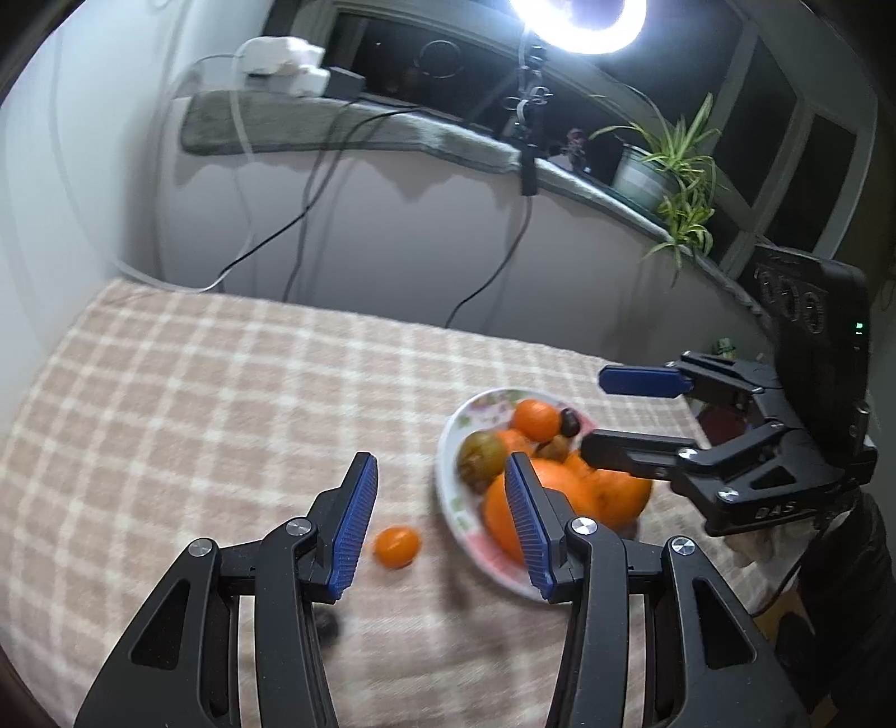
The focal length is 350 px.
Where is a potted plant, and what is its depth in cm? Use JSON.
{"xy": [661, 170], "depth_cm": 43.6}
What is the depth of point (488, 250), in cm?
47.3
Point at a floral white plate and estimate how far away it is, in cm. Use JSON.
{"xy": [490, 410], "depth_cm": 26.8}
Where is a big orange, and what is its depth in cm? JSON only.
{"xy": [555, 476], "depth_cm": 19.1}
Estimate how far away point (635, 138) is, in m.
0.457
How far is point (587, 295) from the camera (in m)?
0.561
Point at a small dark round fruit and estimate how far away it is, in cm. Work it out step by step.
Position in the image: (483, 453)
Endpoints: (462, 478), (500, 438)
Size in the image = sqrt((500 - 462)^2 + (478 - 438)^2) = 55 px
True size: about 3.5 cm
Depth = focal length * true size / size in the image = 350 * 3.5 / 55 = 22.3 cm
